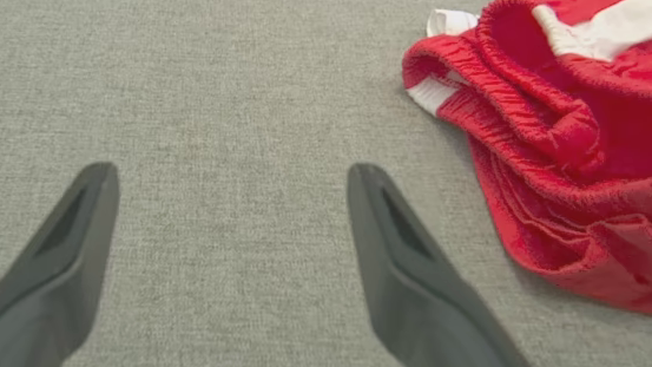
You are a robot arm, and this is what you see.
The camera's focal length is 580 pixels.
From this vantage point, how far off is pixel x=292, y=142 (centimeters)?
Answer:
23.1 cm
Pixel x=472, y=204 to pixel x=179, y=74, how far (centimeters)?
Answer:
13.3 cm
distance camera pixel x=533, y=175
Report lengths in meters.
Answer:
0.209 m
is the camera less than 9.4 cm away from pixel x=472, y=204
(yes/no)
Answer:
no
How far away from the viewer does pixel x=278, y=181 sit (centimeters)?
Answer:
21.6 cm
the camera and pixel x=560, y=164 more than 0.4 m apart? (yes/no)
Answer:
no
